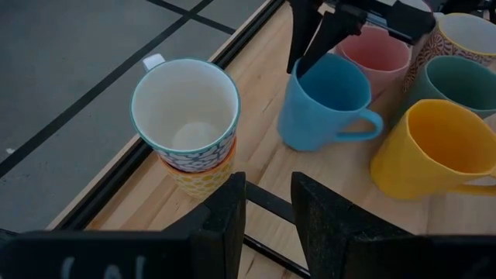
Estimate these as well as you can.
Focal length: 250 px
- If a cursor that belongs on the white handle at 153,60 sat on the pink mug at 380,53 instead, which way would it be off, left or right?
A) left
B) right
- B)
- Making a two-panel strip of the blue mug at 328,98 and the white patterned mug at 184,100 arranged as they are in the photo, which panel goes on the left, the blue mug at 328,98 or the white patterned mug at 184,100?
A) the white patterned mug
B) the blue mug
- A)
- If one arm comes in from the left edge of the photo and another from the right, which arm is nearer to the white handle, left or right?
A) left
B) right
- A)
- First claim: the white handle is closer to the camera than the pink mug at 380,53. Second claim: the pink mug at 380,53 is closer to the camera than the white handle. Which should be rejected, the second claim or the first claim?
A) the first claim
B) the second claim
- B)
- Is pulling the white patterned mug at 184,100 to the left in the photo a way to move it away from the blue mug at 328,98?
A) no
B) yes
- B)
